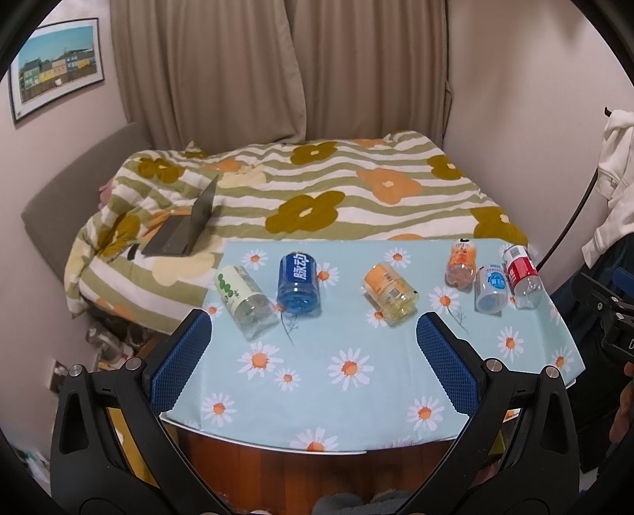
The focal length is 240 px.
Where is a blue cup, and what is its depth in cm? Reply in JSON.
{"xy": [297, 283], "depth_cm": 36.3}
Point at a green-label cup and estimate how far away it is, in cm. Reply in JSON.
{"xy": [246, 300], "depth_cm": 34.5}
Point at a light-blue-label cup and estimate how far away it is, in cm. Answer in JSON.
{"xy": [491, 288], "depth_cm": 32.5}
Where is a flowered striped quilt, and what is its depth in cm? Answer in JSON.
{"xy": [317, 185], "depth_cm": 101.7}
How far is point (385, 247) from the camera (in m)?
0.495
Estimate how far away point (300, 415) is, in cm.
26.6
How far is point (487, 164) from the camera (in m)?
1.019
